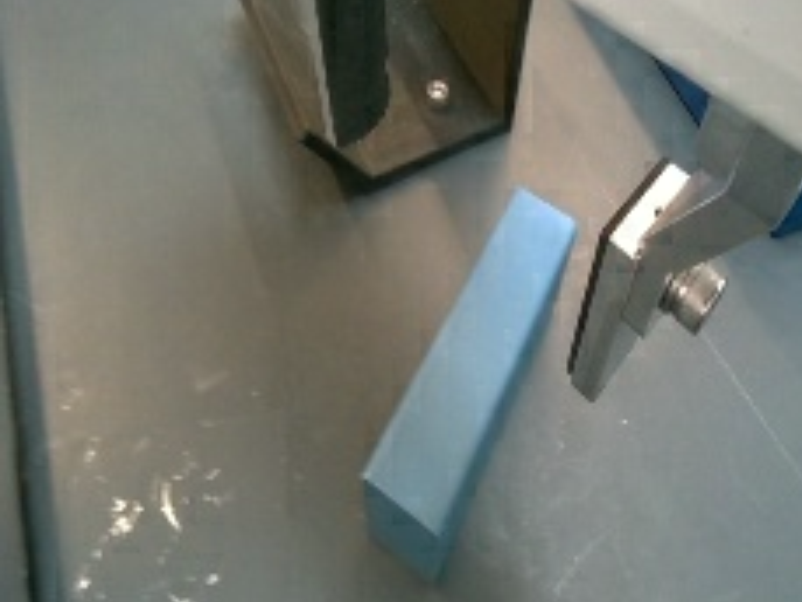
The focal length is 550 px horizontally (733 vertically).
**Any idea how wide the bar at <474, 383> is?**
Just about 2.7 centimeters.

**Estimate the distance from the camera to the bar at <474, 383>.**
Somewhere near 16.6 centimeters.

